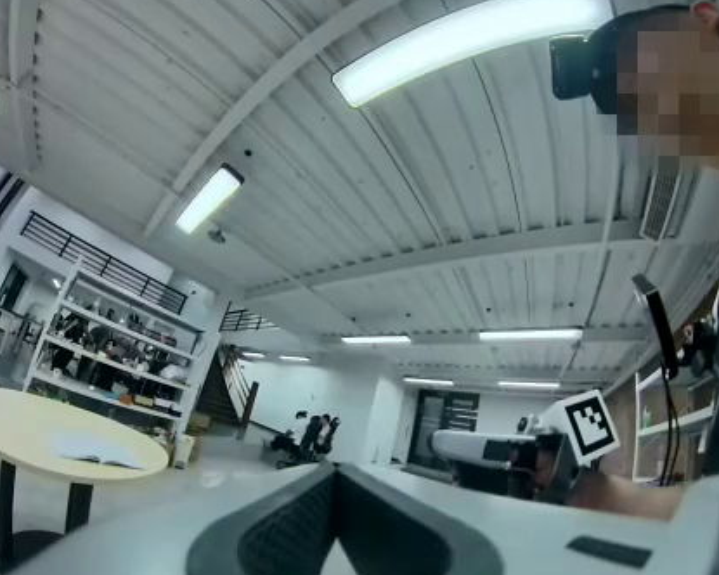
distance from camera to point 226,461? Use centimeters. Around 333.4 cm.
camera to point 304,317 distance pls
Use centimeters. Roughly 511.9 cm from the viewpoint.
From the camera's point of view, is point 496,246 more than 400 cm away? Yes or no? no
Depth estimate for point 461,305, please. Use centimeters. Looks like 347.7 cm.
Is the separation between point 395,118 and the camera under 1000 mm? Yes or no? no
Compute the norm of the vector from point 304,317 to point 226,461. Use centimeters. My estimate is 302.7 cm.
